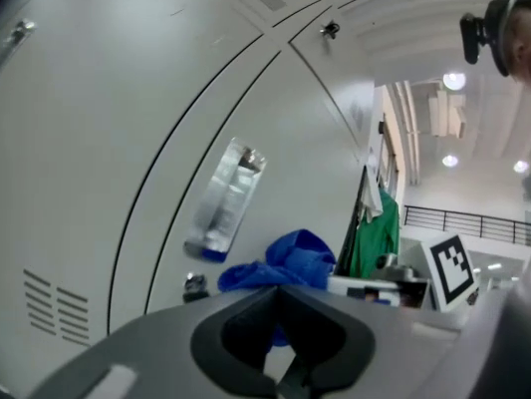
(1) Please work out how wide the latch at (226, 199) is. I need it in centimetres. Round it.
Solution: 4 centimetres wide.
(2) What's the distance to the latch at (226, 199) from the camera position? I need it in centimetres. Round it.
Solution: Estimated at 13 centimetres.
